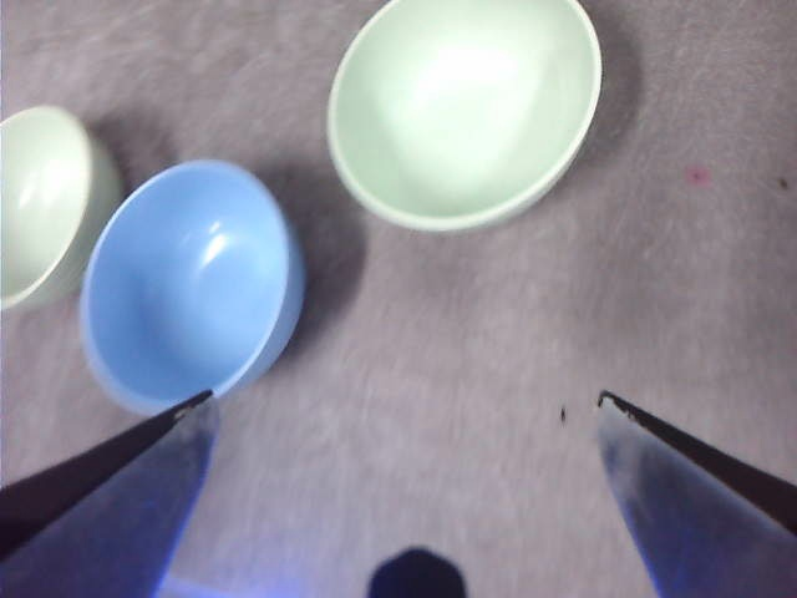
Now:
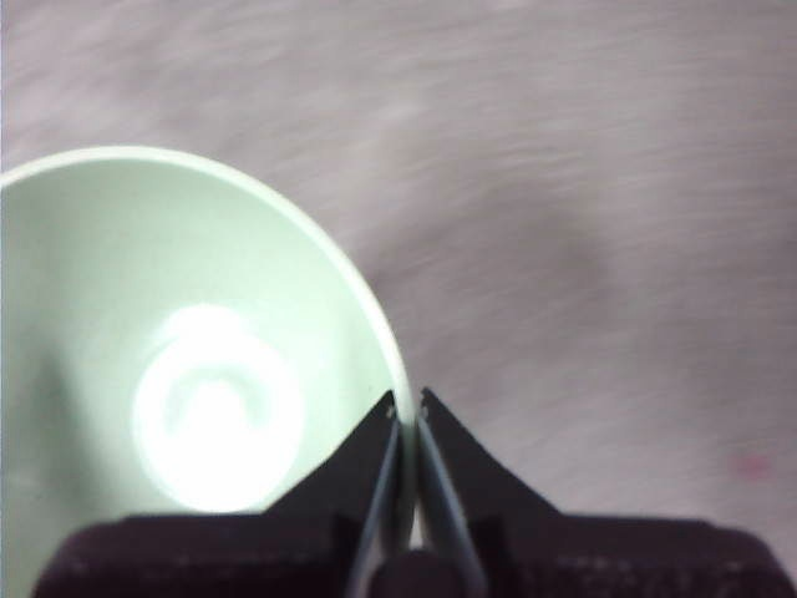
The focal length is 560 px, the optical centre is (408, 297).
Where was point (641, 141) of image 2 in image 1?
out of view
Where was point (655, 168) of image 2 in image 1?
out of view
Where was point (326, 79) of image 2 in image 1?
out of view
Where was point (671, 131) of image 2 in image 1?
out of view
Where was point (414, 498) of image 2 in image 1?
on the gripper
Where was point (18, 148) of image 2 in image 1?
out of view
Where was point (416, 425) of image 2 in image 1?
on the gripper
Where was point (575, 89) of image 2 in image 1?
out of view
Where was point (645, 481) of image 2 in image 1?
[606, 197]
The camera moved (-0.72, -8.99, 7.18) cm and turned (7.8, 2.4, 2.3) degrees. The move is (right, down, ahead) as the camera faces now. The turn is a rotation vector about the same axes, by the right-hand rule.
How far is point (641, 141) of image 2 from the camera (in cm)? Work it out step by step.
Same point in image 1: out of view, so can't triangulate
Estimated depth: about 27.3 cm
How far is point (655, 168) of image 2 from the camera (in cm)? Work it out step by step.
Same point in image 1: out of view, so can't triangulate
Estimated depth: about 26.7 cm
